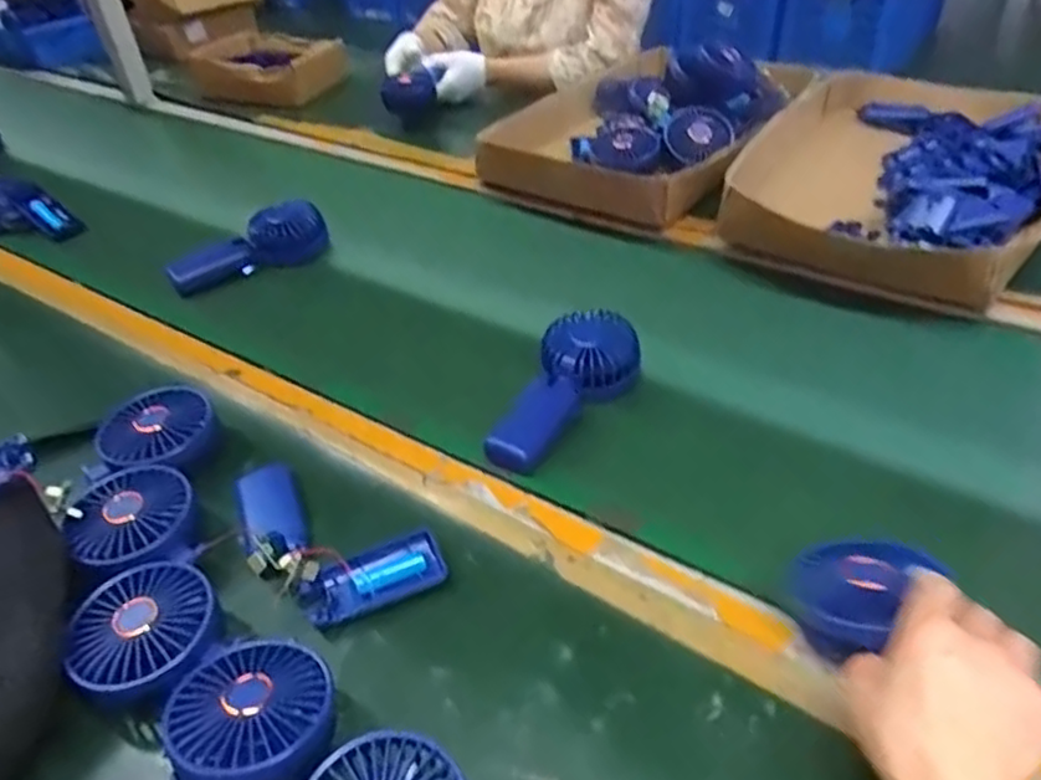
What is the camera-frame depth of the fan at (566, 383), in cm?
62.1
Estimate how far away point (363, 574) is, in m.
0.492
